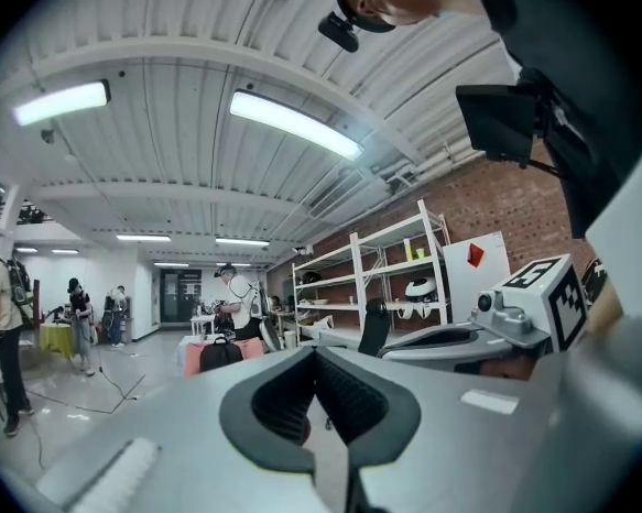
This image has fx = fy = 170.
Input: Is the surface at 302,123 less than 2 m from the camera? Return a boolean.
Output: True
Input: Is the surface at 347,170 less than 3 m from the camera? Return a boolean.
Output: True
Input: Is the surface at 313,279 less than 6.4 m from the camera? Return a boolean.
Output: True
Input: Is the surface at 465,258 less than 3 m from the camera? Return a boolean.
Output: True
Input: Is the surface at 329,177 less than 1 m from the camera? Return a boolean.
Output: False
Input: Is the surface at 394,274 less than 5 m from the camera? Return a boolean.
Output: True
